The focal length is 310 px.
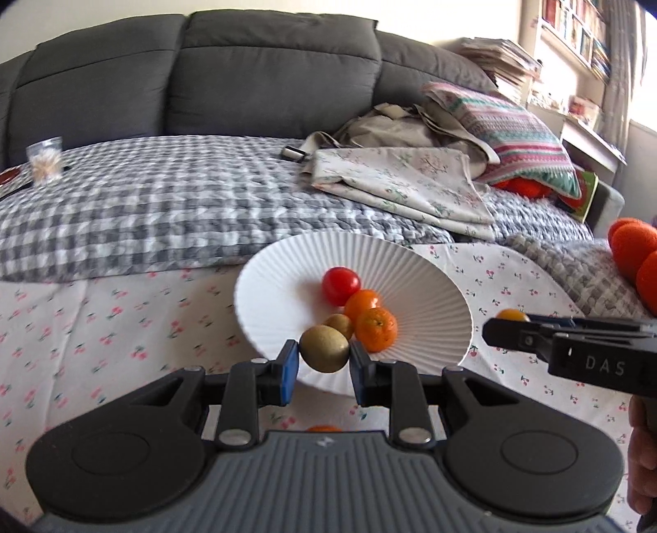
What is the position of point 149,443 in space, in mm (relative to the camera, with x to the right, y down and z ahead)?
(-38, 37, 52)

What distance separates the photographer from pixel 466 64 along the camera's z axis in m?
0.86

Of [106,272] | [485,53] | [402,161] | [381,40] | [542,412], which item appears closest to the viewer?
[542,412]

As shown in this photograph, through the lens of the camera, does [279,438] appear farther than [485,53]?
No

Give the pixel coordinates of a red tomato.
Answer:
[340,285]

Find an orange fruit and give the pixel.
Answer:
(323, 429)

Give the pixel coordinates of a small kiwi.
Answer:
(340, 324)

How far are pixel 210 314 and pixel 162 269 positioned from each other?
0.300ft

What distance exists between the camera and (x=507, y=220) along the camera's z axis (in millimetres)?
504

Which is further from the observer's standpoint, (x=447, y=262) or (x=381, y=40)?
(x=381, y=40)

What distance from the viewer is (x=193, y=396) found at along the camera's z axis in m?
0.08

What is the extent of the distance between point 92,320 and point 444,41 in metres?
1.47

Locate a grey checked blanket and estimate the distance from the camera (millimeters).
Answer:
(164, 205), 332 millimeters

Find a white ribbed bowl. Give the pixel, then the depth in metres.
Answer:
[288, 267], 0.315 metres

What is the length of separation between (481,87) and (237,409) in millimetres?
1241

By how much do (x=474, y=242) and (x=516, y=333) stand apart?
0.34 m

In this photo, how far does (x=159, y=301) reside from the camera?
281 millimetres

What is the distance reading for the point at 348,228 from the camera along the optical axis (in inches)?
15.34

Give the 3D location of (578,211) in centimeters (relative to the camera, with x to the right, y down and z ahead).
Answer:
(71.5, -17.9, 62.3)

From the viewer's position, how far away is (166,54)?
608 millimetres

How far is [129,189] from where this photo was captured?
338 mm

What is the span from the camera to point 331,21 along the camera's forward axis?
69.3cm
